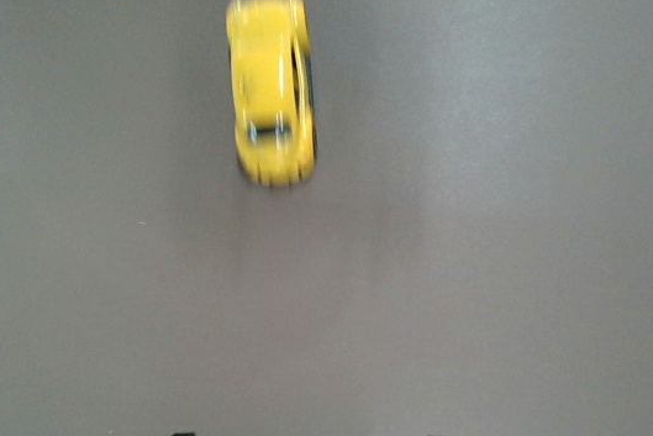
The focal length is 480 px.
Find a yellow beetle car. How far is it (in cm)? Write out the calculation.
Location: (264, 21)
Edges: (232, 91), (311, 85)
Span in the image = sqrt((311 - 232)^2 + (91 - 85)^2) = 79 px
Physical span: about 4.2 cm
Distance from the camera = focal length * physical span / span in the image = 480 * 4.2 / 79 = 25.5 cm
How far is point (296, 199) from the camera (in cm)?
28.8
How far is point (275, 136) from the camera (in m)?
0.25
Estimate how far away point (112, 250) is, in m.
0.30
